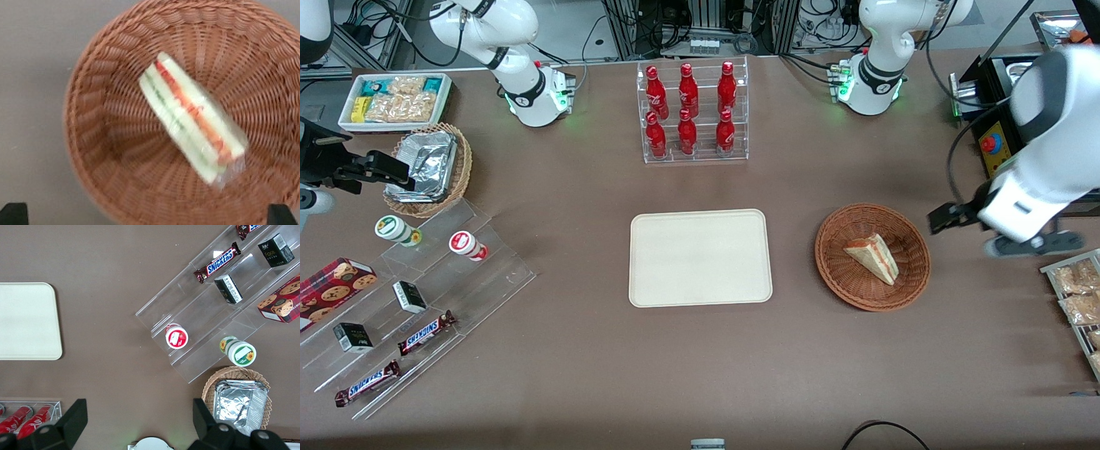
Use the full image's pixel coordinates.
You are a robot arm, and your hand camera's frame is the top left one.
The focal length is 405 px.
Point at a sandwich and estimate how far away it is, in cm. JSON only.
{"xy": [191, 118], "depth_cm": 39.6}
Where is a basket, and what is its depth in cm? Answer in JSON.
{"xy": [104, 59], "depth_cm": 44.3}
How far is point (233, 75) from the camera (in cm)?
46.5
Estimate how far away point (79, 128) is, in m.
0.449
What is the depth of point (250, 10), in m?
0.413
